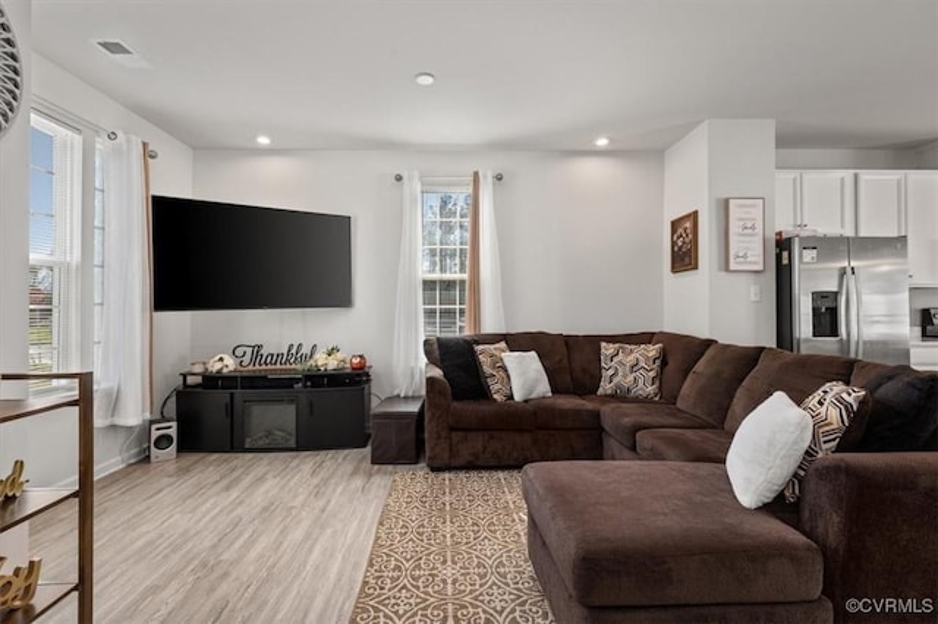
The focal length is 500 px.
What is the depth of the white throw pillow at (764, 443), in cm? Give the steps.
Opposite edges: (800, 406), (736, 499)
Real span ~ 37.9 cm
Apparent span = sqrt((800 - 736)**2 + (499 - 406)**2) = 113 px
Depth = focal length * real span / apparent span = 500 * 37.9 / 113 = 167.7 cm
